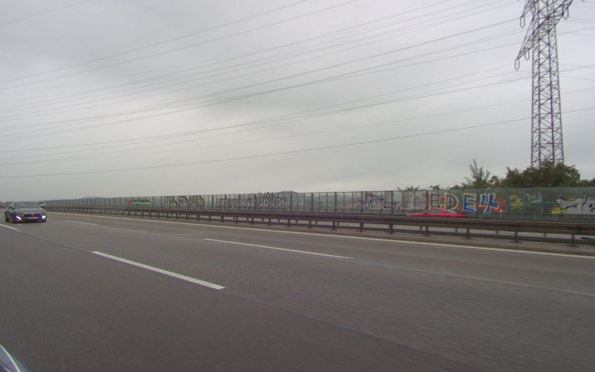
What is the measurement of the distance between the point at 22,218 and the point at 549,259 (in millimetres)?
29604

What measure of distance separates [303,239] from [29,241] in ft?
32.2

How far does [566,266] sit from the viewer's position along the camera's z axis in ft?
23.8

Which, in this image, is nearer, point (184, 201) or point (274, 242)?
point (274, 242)

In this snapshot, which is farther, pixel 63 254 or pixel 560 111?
pixel 560 111

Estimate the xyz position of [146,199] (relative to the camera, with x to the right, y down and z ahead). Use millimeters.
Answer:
(-31474, 2799, 71053)

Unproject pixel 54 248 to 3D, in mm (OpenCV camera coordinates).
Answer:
(-7544, 1873, 10497)

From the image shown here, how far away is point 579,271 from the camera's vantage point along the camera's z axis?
6.61m

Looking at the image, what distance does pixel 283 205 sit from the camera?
44.5 meters

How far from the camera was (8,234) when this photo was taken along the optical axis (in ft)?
48.5

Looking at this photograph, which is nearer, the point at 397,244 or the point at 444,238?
the point at 397,244

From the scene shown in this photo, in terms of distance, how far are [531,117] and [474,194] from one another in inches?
1079

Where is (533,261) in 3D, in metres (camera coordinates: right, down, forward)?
(5.11, 1.60, 7.59)

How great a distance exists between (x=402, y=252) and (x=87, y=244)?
32.2 feet

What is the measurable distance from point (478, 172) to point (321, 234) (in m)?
28.0

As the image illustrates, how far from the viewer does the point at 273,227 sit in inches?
639

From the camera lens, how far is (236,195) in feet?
167

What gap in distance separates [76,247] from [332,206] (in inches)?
1217

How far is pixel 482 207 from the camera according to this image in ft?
96.1

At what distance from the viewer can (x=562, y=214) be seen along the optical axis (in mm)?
25702

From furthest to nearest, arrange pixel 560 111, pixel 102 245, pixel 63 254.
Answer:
pixel 560 111
pixel 102 245
pixel 63 254

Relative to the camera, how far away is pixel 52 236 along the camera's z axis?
14.0 meters

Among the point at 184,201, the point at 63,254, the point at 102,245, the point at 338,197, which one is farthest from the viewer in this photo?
the point at 184,201
